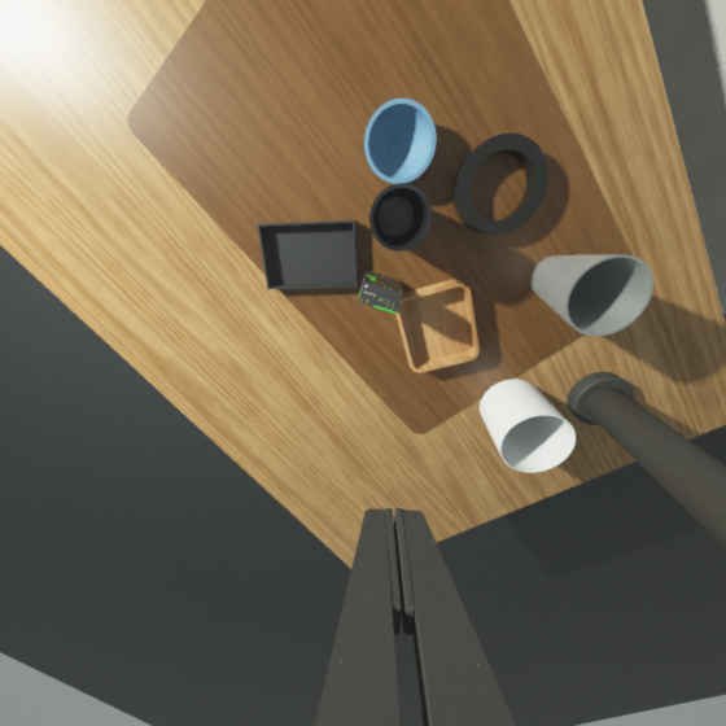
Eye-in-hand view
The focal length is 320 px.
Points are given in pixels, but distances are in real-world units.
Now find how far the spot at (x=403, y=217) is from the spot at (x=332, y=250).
4.1 inches
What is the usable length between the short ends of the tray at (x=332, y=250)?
4.8 inches
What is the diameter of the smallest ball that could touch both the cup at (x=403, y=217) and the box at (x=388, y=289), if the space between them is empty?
1.7 inches
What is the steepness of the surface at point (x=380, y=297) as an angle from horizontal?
0°
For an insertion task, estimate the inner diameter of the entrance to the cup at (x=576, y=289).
3.2 inches
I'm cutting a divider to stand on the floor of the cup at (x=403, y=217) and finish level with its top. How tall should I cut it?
3.6 inches
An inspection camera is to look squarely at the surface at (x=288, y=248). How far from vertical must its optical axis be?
0°
